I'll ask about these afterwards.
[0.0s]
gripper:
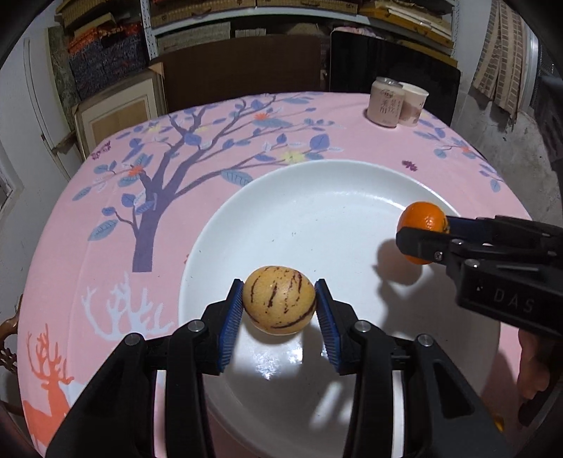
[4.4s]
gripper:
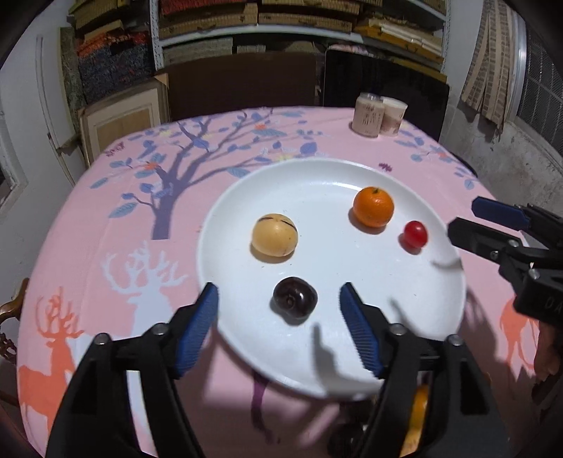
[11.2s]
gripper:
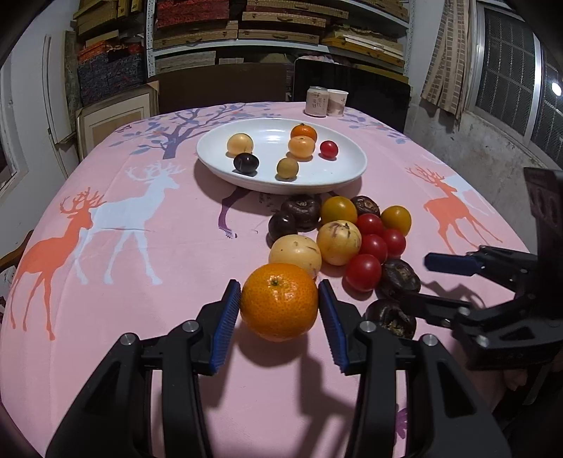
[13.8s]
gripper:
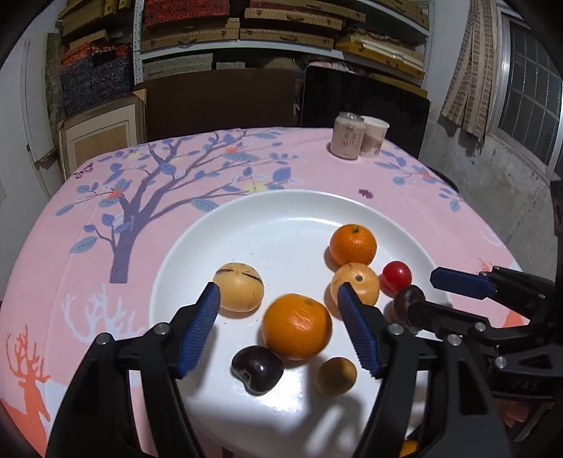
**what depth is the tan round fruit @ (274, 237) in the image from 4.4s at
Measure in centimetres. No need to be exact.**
18 cm

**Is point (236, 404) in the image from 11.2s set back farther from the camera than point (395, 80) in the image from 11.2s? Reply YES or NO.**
NO

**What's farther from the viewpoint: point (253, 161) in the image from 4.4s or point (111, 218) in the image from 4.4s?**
point (253, 161) in the image from 4.4s

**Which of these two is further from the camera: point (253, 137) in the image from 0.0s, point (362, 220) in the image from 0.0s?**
point (253, 137) in the image from 0.0s

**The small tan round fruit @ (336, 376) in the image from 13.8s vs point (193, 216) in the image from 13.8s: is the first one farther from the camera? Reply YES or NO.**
NO

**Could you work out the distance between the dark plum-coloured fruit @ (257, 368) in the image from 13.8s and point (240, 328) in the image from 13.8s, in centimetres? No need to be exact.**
5 cm

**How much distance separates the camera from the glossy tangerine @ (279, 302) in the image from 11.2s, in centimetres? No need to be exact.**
10 cm

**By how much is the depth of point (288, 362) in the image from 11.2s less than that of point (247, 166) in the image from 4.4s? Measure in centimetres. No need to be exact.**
18 cm

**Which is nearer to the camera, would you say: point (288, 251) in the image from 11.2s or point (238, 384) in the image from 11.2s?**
point (238, 384) in the image from 11.2s

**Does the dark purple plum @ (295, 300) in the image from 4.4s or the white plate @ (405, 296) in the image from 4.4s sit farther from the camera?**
the white plate

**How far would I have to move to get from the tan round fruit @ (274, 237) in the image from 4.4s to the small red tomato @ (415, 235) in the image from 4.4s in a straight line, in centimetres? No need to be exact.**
14 cm

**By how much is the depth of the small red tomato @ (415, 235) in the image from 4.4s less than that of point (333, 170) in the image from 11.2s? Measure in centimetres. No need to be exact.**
12 cm

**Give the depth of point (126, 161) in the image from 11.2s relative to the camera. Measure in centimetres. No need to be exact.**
31 cm

